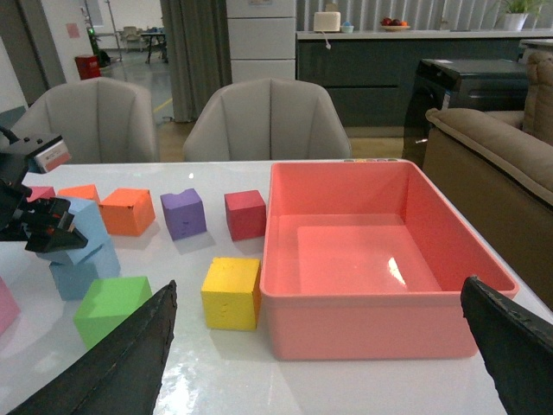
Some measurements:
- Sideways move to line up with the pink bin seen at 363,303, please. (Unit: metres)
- 0.07 m to the right
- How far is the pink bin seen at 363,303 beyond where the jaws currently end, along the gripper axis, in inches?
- 6 in
